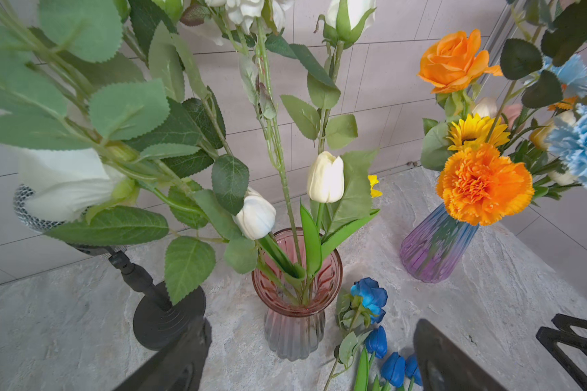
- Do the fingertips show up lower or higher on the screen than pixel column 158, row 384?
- In the picture, the fingertips appear higher than pixel column 158, row 384.
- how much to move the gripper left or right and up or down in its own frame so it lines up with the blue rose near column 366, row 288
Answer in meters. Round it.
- Move the gripper 0.09 m to the right and 0.23 m down.
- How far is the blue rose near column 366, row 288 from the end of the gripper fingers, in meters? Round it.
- Close to 0.33 m.
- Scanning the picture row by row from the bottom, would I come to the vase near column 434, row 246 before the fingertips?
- No.
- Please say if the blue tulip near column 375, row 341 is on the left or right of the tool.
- The blue tulip near column 375, row 341? right.
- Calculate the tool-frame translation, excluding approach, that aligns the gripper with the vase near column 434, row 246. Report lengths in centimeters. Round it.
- To center the vase near column 434, row 246 on the tool axis, the gripper moves 22 cm to the right and 18 cm down.
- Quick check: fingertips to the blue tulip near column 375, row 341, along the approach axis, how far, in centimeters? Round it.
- The blue tulip near column 375, row 341: 17 cm.
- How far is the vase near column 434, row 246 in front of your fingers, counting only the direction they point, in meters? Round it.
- 0.27 m more.
